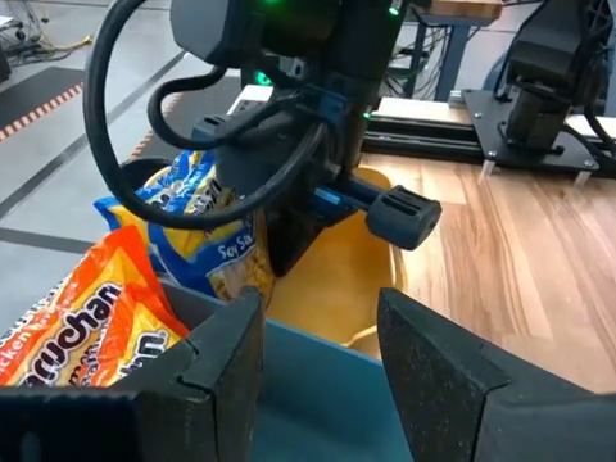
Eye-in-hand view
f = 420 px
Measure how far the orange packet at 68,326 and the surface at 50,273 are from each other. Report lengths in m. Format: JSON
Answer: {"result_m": 1.58}
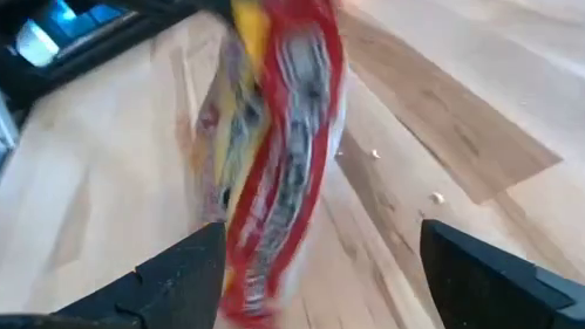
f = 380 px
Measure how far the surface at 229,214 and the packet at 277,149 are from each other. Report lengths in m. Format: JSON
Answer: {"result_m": 0.03}
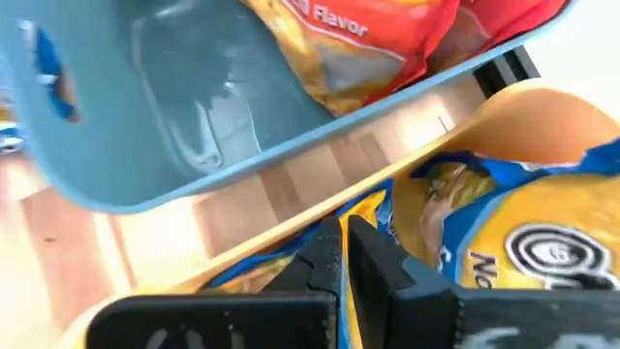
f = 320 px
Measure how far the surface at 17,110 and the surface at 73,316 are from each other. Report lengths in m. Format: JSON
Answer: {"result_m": 0.13}
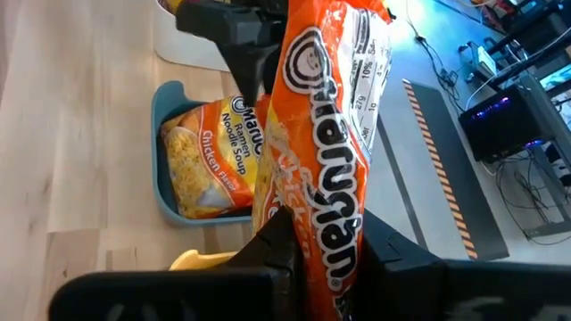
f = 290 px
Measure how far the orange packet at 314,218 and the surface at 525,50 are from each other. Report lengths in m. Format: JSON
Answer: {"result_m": 4.28}
